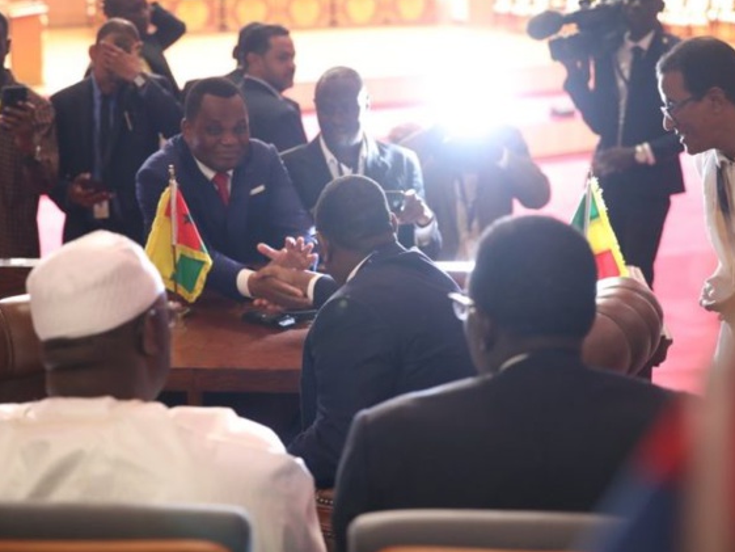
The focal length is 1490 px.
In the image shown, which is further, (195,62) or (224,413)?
(195,62)

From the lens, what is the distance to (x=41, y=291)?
2.34 meters

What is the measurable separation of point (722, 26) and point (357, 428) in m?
13.6

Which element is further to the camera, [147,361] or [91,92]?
[91,92]

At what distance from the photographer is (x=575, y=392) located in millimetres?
2021

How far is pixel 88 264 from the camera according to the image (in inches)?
91.7

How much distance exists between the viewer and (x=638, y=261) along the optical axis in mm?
6043

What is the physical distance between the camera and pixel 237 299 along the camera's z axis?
4.32 meters

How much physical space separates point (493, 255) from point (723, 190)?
84.5 inches

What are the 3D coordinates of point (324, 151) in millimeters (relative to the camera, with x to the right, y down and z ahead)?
(-150, -430, 5143)

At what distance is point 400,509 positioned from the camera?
2102mm

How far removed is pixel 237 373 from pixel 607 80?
3035 mm

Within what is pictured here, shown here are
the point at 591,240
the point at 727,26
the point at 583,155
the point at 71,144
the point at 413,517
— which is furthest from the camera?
the point at 727,26

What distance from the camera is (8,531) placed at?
1.76 m

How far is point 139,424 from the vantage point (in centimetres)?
223

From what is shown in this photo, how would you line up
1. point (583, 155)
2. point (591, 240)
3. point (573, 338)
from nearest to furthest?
point (573, 338) → point (591, 240) → point (583, 155)

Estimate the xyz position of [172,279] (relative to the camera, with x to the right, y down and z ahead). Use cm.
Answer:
(-55, 1, 422)

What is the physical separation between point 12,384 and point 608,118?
11.0 ft

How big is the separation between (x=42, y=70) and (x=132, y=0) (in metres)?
6.01

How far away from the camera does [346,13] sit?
1696 cm

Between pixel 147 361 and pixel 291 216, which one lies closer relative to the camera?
pixel 147 361

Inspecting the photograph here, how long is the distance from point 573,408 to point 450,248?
11.6 ft

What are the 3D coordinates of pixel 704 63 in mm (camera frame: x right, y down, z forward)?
(917, -578, 4053)
